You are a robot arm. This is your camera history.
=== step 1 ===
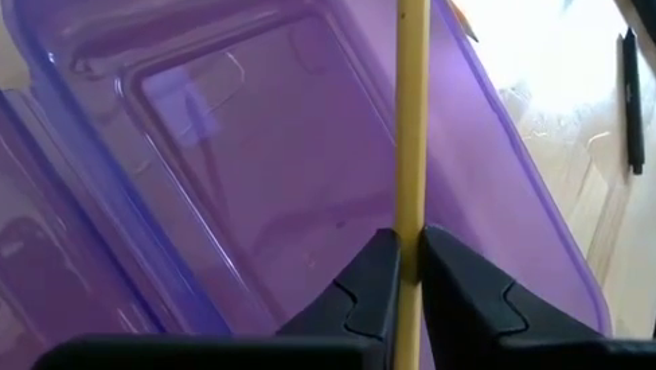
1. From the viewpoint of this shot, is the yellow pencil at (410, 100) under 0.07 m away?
No
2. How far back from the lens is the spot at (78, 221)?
0.124 m
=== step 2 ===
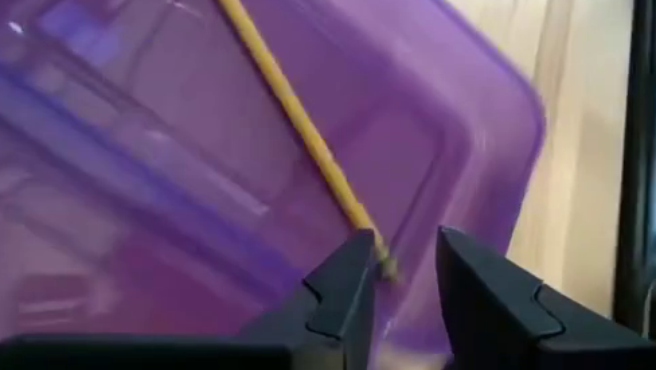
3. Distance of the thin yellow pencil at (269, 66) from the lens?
0.187 m
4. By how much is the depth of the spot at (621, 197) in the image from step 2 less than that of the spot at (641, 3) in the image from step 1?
0.119 m
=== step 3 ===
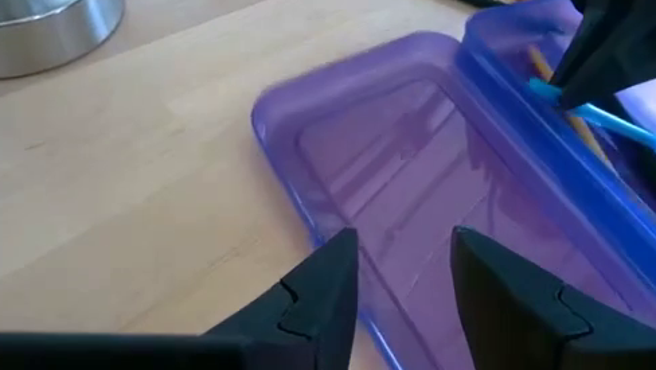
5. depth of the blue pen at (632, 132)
0.267 m
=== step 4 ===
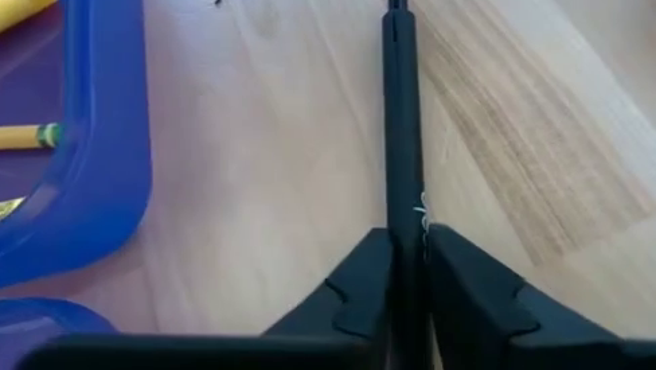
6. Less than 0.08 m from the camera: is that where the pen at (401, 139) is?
No
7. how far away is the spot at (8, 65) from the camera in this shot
0.141 m
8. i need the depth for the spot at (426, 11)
0.119 m
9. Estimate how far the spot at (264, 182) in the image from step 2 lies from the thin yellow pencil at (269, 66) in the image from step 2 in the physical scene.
0.050 m
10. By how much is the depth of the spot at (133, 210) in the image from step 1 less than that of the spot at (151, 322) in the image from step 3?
0.051 m
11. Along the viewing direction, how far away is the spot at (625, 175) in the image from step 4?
0.097 m
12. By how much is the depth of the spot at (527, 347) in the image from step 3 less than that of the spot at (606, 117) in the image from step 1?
0.260 m
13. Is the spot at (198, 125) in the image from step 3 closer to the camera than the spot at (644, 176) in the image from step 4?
No
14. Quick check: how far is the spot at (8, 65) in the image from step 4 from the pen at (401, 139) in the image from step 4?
0.127 m
